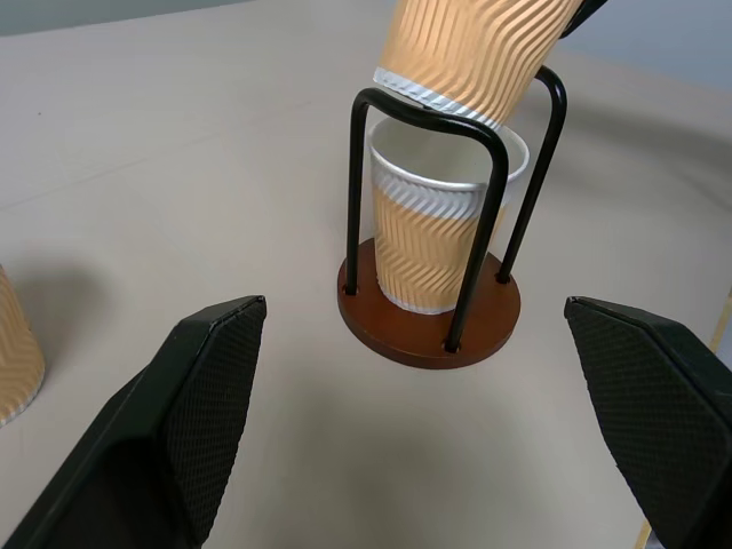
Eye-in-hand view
Find the real distance, not the image one, between the spot at pixel x=522, y=153 and the spot at pixel x=295, y=303. (Unit: m) -> Around 0.141 m.
Find the real distance, not the image one, between the spot at pixel x=89, y=181 and the spot at pixel x=724, y=344. (Unit: m) -> Around 0.430 m.
Find the real distance, not the image one, between the spot at pixel x=498, y=303 and the spot at pixel x=607, y=378. (Unit: m) -> Around 0.166 m.
How far away from the viewer does the spot at pixel x=116, y=160 sit (m)? -> Around 0.351 m.
From the camera's point of view, is the spot at pixel x=498, y=303 or the spot at pixel x=522, y=153 farther away? -> The spot at pixel x=498, y=303.
Camera-wise, the spot at pixel x=89, y=181 or the spot at pixel x=295, y=303, which is closer? -> The spot at pixel x=295, y=303.
Looking at this photo, what's the depth of the spot at pixel x=724, y=344 (m)? -> Around 0.256 m.
Depth reading at the spot at pixel x=607, y=378 (m)? -> Around 0.088 m.
